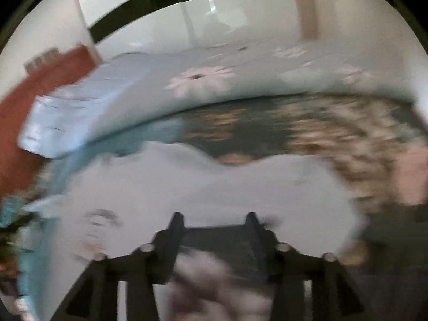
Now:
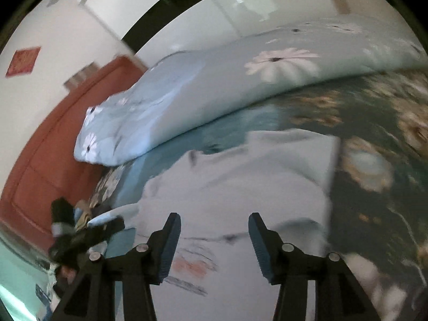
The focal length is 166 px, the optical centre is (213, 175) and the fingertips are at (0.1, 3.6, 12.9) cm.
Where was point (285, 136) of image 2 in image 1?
[167, 149]
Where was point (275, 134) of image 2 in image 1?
[162, 146]
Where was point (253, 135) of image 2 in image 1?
[148, 145]
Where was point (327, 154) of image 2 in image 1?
[193, 167]
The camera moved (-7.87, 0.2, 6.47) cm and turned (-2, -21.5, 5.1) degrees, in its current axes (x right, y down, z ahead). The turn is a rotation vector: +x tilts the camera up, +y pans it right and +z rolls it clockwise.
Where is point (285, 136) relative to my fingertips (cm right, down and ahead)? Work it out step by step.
Same point in image 1: (167, 149)
Lens distortion: too large to triangulate
Estimated depth ≈ 22.9 cm
Right of the camera ≈ 10.8 cm
Down from the camera ≈ -5.9 cm
Offset = (right, down, depth) - fingertips = (10.8, -5.9, 22.9) - (0.1, 3.6, 12.9) = (10.7, -9.5, 10.0) cm
If I closed now, would that point be between the fingertips? no
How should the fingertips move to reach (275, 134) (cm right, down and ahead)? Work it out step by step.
Same point in image 1: (162, 146)
Lens distortion: too large to triangulate
Estimated depth ≈ 24.0 cm
Right of the camera ≈ 9.6 cm
Down from the camera ≈ -6.4 cm
Offset = (right, down, depth) - fingertips = (9.6, -6.4, 24.0) - (0.1, 3.6, 12.9) = (9.5, -10.0, 11.1) cm
If I closed now, would that point be between the fingertips? no
